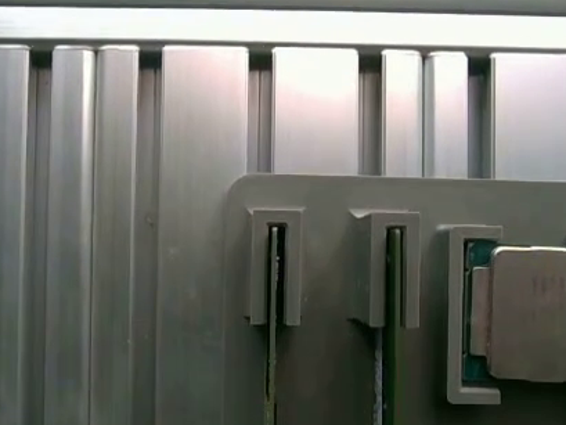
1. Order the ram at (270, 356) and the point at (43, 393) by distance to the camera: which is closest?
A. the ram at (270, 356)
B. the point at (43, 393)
A. the ram at (270, 356)
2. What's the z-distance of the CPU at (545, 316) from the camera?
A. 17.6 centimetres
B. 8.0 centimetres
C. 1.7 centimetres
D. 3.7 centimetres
A. 17.6 centimetres
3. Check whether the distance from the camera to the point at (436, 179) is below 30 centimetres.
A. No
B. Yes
B. Yes
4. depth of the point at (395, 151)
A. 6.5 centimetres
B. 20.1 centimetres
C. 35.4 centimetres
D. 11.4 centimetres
B. 20.1 centimetres
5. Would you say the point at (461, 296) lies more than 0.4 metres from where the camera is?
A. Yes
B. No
B. No
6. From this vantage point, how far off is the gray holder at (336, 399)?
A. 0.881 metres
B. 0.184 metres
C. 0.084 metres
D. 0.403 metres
B. 0.184 metres
